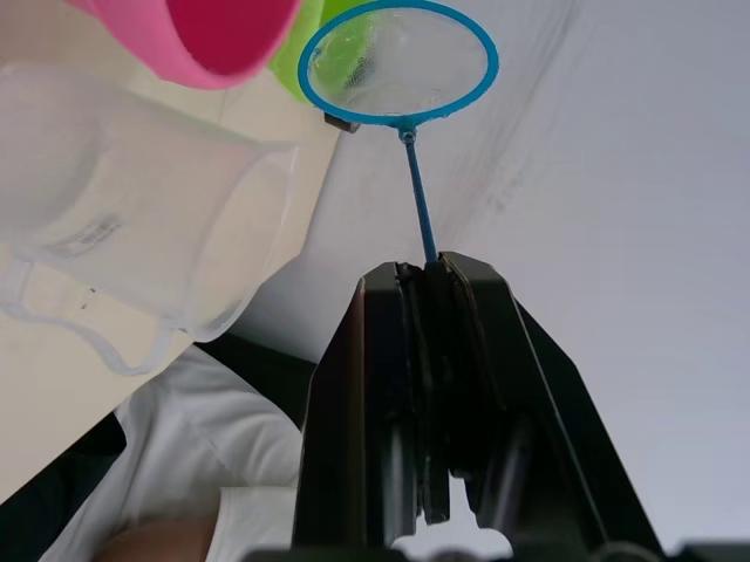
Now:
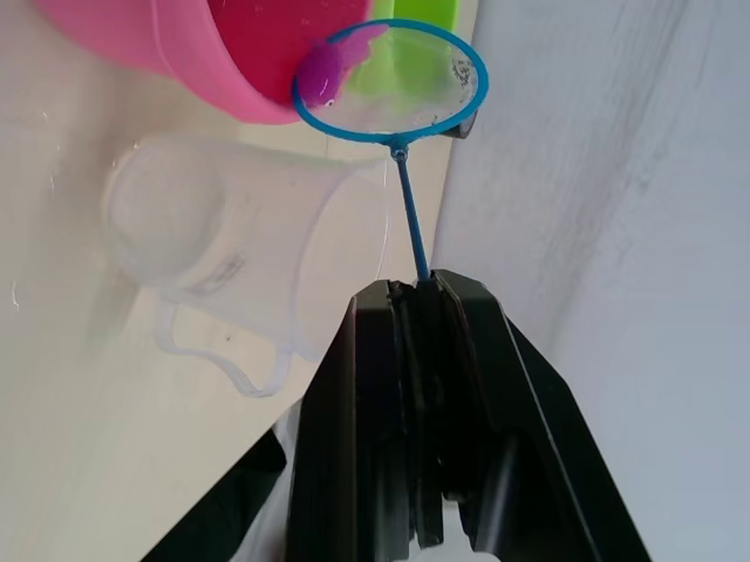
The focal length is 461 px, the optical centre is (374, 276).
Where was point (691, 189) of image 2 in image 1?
[538, 214]
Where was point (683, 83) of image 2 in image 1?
[543, 123]
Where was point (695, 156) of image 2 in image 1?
[544, 187]
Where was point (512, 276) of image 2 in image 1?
hidden
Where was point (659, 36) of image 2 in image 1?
[529, 78]
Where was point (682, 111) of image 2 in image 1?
[539, 147]
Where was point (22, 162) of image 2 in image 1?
out of view
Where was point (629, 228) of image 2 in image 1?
[486, 241]
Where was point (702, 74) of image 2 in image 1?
[557, 119]
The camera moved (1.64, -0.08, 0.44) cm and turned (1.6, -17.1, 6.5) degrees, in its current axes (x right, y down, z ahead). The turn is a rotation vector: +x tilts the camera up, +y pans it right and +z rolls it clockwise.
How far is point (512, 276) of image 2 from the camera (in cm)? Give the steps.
In image 1: hidden, so can't triangulate
Depth ≈ 76.8 cm
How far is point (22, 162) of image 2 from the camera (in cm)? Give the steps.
In image 1: out of view, so can't triangulate
Depth ≈ 18.1 cm
